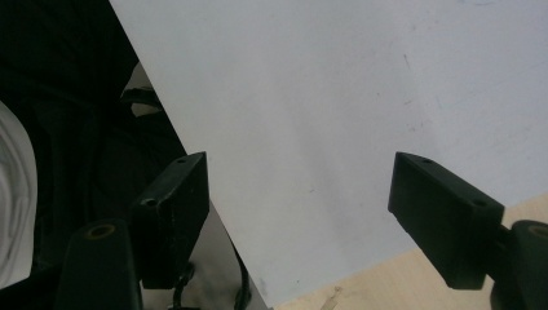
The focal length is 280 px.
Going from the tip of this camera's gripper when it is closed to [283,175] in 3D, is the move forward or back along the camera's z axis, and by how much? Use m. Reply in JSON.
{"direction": "forward", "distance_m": 0.177}

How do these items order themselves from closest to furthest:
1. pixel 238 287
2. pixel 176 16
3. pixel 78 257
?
pixel 78 257
pixel 176 16
pixel 238 287

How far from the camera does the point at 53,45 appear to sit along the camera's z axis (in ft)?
1.276

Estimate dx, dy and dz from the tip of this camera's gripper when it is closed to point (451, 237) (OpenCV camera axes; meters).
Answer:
(0.038, 0.015, -0.039)

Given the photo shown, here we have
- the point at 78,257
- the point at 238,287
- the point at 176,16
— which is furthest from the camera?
the point at 238,287

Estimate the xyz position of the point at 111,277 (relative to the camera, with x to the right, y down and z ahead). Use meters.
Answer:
(-0.030, 0.022, 0.051)

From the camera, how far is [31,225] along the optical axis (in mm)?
379

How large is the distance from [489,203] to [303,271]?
0.853 ft

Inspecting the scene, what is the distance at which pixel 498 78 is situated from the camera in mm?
270

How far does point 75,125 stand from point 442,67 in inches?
18.42

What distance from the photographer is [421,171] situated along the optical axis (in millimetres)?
86

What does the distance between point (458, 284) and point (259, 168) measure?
8.91 inches

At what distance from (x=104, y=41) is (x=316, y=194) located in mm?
382

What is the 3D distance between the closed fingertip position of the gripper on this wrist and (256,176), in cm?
18.0

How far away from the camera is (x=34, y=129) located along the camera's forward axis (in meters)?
0.385

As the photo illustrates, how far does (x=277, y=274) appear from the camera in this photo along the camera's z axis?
0.302 meters

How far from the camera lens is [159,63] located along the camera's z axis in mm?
281

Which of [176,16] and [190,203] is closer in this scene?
[190,203]

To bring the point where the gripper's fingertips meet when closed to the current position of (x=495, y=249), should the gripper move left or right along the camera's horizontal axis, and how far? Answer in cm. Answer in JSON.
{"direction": "right", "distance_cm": 4.5}

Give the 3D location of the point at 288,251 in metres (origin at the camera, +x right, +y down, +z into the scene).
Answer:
(0.016, 0.103, 0.298)

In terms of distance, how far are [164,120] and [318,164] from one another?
0.273m

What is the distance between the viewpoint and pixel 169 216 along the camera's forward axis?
0.231 feet

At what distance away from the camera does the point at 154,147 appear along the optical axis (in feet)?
1.349

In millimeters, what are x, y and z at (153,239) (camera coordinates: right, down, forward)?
(-29, 21, 68)

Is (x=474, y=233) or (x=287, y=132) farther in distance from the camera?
(x=287, y=132)

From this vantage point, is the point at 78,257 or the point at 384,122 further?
the point at 384,122

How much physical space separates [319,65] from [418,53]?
0.095 meters
